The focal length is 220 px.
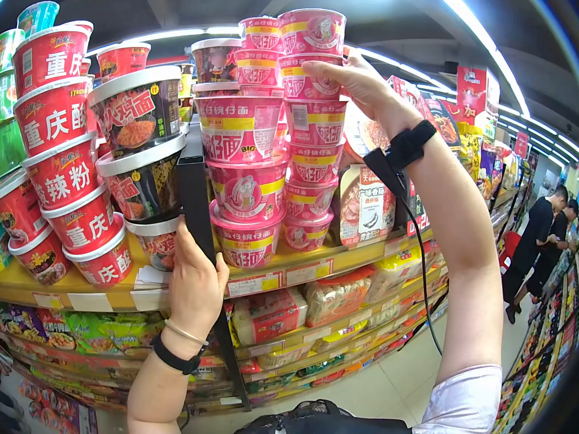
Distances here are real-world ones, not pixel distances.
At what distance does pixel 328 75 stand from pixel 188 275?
298 millimetres

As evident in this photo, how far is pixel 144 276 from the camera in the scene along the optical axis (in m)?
0.29

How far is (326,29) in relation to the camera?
20.2 cm

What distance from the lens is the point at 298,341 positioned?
534 millimetres

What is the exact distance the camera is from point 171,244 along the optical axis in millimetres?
283

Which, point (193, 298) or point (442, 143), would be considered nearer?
point (442, 143)

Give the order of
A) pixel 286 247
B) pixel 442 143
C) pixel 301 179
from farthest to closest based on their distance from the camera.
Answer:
pixel 286 247, pixel 301 179, pixel 442 143

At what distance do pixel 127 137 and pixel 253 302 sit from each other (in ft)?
1.43

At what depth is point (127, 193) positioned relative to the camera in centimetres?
22.5

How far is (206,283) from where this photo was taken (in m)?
0.25

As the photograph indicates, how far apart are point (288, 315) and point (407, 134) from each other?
443 millimetres

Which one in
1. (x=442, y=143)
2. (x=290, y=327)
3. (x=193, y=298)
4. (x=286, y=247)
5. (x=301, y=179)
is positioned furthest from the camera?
(x=290, y=327)

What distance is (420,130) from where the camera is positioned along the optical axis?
0.20 m

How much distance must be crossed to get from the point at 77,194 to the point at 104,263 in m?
0.11

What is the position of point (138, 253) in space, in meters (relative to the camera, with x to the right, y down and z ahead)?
(-0.267, 0.069, 0.327)

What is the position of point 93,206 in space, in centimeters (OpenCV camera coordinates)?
(-26.3, -1.1, 21.4)

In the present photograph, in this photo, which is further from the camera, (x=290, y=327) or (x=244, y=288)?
(x=290, y=327)

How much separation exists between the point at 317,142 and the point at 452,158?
0.18 metres

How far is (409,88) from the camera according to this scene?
390 millimetres

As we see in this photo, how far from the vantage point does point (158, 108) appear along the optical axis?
21.1 cm

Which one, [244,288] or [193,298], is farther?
[244,288]

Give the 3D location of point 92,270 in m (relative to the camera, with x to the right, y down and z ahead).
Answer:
(-0.289, 0.085, 0.227)

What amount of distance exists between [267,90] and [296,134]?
11.4cm
